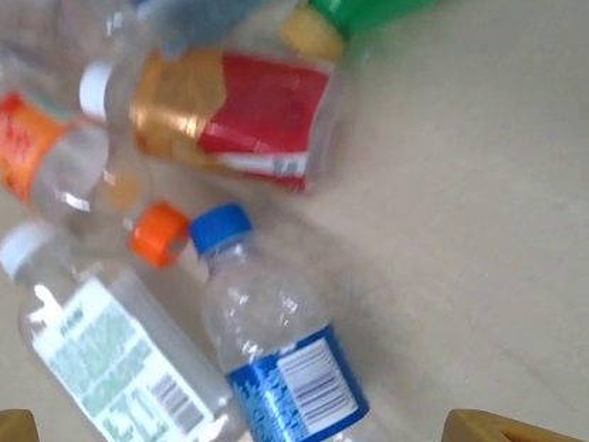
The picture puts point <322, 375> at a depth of 0.240 m.
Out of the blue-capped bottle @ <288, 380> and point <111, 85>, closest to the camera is the blue-capped bottle @ <288, 380>.
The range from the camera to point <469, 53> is 0.286 m.
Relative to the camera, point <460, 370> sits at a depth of 0.278 m.
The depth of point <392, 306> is 0.285 m.
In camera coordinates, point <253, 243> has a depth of 0.272 m.
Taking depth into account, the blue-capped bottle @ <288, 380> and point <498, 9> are 0.204 m apart.
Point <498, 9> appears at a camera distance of 0.284 m.
